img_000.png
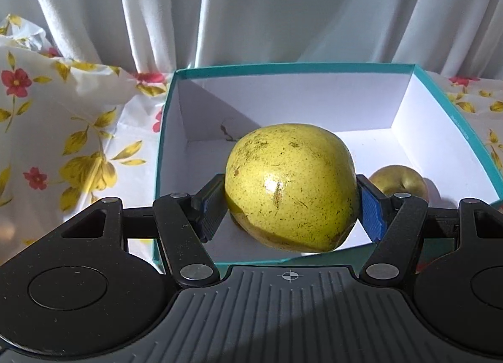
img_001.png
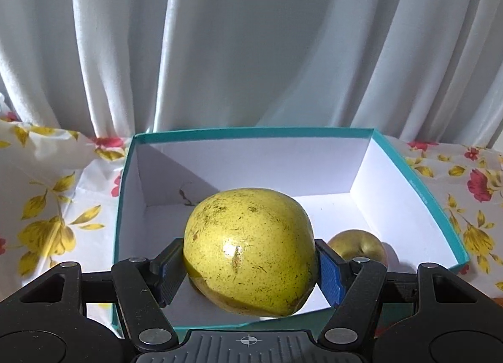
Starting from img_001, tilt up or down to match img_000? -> down
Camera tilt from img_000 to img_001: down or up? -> up
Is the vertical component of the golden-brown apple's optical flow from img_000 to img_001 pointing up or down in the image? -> down
